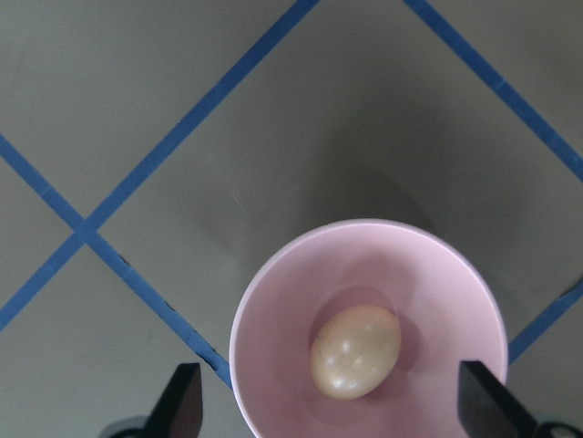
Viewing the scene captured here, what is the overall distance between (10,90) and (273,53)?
16.4 cm

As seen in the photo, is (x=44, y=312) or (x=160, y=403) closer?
(x=160, y=403)

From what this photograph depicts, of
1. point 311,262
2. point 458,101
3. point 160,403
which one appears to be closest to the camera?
point 160,403

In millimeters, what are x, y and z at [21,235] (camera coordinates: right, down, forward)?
(-171, 11, 262)

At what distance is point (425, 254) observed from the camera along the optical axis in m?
0.215

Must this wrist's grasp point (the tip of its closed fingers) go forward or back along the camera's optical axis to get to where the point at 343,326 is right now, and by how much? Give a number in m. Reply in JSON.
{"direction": "forward", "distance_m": 0.071}

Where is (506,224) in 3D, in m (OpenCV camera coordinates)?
(0.128, 0.004, 0.256)

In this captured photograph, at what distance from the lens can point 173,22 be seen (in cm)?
25.5

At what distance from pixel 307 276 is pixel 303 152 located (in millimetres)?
75

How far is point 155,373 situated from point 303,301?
0.346 feet

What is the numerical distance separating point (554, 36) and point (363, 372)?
0.226m

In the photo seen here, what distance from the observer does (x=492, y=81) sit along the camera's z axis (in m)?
0.253

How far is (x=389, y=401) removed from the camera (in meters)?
0.249

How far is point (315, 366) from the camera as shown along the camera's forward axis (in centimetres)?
23.4

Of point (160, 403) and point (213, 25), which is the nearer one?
point (160, 403)

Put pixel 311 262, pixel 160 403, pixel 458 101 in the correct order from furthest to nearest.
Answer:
pixel 458 101 > pixel 311 262 > pixel 160 403

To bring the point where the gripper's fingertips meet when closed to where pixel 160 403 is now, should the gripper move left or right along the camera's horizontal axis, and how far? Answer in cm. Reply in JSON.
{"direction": "left", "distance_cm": 5.0}

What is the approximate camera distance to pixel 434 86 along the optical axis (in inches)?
9.99

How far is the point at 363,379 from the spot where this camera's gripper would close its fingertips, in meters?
0.074

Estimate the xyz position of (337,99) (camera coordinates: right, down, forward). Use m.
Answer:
(0.025, -0.072, 0.255)

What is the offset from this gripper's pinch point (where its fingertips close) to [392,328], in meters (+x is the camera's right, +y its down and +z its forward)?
(0.041, 0.001, 0.070)

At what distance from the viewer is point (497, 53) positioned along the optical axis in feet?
0.828

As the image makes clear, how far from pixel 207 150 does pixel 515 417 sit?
20.7cm

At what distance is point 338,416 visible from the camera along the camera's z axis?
24.5 centimetres

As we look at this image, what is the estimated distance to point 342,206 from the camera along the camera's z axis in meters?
0.257

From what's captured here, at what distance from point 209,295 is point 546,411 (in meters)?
0.220
